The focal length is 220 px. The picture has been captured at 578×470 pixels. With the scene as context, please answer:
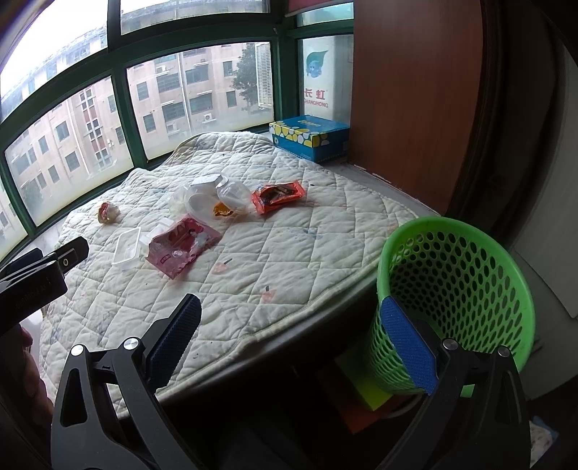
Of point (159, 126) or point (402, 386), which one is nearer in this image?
point (402, 386)

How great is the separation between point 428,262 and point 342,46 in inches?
40.00

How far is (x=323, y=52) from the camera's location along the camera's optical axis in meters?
0.798

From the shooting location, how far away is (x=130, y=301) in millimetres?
273

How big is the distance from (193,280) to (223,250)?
0.071 m

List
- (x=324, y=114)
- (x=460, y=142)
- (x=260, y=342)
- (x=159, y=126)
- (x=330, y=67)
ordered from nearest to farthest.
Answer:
1. (x=260, y=342)
2. (x=460, y=142)
3. (x=159, y=126)
4. (x=330, y=67)
5. (x=324, y=114)

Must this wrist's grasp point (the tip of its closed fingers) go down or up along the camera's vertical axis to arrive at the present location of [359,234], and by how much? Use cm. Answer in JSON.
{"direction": "up", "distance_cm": 3.6}

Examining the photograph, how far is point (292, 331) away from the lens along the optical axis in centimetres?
25.0

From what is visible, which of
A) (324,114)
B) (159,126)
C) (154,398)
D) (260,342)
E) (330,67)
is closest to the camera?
(154,398)

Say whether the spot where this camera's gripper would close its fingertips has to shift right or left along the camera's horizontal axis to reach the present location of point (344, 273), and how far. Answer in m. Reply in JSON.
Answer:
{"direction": "right", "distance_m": 0.072}

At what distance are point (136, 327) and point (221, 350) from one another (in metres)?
0.139

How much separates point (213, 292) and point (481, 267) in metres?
0.436

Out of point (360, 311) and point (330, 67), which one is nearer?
point (360, 311)

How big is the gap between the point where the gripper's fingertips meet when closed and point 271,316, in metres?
0.147

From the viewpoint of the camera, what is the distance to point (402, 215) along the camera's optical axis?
0.386 metres

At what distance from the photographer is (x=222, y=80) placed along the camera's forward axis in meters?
0.672

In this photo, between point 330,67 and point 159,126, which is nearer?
point 159,126

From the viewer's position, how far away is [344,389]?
1.217 ft

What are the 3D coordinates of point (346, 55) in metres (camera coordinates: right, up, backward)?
(0.264, 0.848, -0.789)

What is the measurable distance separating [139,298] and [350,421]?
1.537ft

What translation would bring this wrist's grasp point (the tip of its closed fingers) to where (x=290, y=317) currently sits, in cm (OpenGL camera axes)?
(-0.1, -6.6, -12.9)

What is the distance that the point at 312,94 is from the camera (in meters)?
1.007

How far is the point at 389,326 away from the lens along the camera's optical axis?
0.325ft

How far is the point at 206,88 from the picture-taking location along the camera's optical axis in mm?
658

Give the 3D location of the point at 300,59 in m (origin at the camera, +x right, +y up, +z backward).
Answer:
(0.039, 0.713, -0.706)

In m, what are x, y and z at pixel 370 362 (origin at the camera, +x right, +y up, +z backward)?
(0.136, -0.221, -0.318)

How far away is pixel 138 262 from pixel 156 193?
258 millimetres
